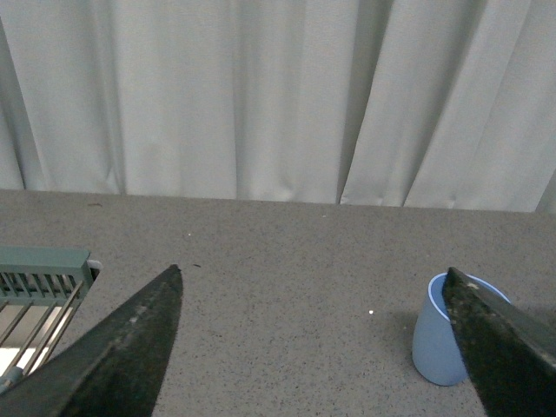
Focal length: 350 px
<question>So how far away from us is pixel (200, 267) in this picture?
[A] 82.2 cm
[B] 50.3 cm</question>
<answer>[B]</answer>
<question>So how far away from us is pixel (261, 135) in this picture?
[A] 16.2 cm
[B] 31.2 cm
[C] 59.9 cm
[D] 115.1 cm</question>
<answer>[C]</answer>
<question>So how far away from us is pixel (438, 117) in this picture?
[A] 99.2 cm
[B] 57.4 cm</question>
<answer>[B]</answer>
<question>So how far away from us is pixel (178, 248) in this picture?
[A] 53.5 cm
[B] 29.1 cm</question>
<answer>[A]</answer>
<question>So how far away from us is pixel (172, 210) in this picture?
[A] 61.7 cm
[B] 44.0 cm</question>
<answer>[A]</answer>
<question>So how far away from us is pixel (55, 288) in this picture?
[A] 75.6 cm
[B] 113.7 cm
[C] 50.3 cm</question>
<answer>[C]</answer>
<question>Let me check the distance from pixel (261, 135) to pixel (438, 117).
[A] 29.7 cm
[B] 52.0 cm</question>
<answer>[A]</answer>
